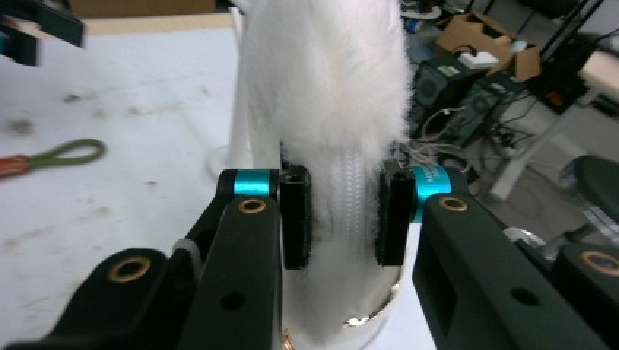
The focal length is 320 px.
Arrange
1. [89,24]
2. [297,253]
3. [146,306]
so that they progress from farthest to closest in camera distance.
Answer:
[89,24] → [297,253] → [146,306]

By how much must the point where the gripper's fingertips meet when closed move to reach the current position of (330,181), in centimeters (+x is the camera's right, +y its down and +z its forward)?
(-0.2, -0.6, -1.2)

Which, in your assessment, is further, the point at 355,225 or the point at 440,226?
the point at 355,225

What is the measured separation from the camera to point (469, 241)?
0.210 feet

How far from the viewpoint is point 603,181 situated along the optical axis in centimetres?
75.0

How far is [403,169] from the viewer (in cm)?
9.5

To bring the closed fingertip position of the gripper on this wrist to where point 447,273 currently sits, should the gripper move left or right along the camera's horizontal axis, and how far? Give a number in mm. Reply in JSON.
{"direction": "right", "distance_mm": 20}

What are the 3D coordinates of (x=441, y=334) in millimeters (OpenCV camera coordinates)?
(29, 35, 69)

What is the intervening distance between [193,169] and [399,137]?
0.970 ft

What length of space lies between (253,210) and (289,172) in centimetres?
2.5

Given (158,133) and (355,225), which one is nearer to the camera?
(355,225)

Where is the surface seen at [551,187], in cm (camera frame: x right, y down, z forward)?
(119.6, 5.7, 154.7)

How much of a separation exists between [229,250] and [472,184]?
1542mm

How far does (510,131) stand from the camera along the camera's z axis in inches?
67.63

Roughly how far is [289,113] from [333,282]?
0.193 ft

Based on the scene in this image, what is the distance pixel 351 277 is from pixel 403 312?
9.40 inches

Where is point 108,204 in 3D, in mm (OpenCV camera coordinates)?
(-191, 28, 302)

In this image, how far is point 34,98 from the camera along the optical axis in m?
0.365

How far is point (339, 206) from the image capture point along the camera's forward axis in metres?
0.102

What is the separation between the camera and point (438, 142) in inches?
61.44

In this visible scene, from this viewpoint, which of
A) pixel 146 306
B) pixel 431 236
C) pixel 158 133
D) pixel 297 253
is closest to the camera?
pixel 146 306

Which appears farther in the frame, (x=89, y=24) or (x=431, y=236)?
(x=89, y=24)

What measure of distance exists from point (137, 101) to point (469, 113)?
1465mm

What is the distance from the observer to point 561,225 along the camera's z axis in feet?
4.533

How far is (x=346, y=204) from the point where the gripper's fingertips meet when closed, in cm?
1.1

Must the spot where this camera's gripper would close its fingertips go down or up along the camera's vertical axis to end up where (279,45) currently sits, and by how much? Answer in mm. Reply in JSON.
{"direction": "up", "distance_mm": 54}

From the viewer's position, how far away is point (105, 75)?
422 mm
